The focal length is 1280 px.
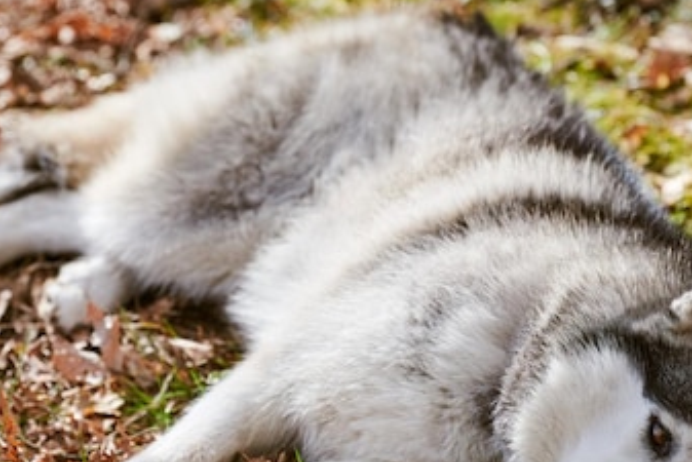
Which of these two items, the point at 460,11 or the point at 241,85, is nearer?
the point at 241,85

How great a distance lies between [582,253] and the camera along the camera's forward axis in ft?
13.6

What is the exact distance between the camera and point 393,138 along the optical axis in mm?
5011

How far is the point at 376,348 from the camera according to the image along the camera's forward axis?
403 cm

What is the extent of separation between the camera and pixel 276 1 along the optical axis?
7.38 metres

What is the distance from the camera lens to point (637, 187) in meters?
4.71

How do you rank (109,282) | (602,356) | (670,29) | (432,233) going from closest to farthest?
1. (602,356)
2. (432,233)
3. (109,282)
4. (670,29)

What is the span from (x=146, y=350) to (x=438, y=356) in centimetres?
146

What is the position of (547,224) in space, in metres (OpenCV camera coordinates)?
(0.67, -0.02, 4.27)

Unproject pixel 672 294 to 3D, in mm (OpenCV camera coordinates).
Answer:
(1013, 198, 3959)

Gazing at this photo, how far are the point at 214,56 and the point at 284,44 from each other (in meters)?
0.38

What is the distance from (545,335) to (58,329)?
6.89 feet

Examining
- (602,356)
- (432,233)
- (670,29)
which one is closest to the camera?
(602,356)

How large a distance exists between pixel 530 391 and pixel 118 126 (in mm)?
2448

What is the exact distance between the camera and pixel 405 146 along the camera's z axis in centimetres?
495

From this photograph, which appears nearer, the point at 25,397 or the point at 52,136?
the point at 25,397

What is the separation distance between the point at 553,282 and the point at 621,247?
282 mm

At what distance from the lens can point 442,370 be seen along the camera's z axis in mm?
3951

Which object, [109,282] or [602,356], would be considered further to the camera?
[109,282]

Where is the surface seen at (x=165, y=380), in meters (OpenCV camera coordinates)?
(-0.66, 0.55, 4.69)

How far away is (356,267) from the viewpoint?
4.42 metres

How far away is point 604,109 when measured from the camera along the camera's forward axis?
6265mm

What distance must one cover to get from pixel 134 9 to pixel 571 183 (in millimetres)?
3647
